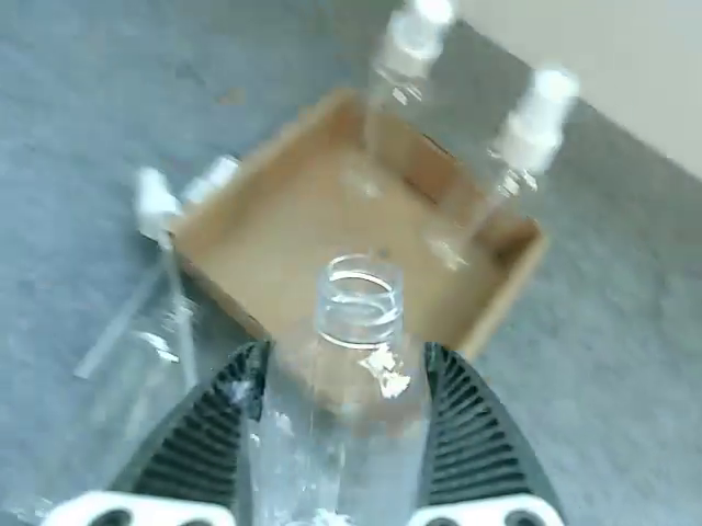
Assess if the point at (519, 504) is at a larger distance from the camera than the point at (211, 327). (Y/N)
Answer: N.
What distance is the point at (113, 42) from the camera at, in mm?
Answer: 339 mm.
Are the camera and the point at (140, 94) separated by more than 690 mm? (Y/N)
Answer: N.
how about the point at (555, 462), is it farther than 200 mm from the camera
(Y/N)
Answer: Y.
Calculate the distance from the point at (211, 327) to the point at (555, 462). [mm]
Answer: 206 mm.
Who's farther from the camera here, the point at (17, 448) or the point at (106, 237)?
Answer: The point at (106, 237).
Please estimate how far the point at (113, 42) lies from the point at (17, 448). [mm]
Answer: 262 mm.
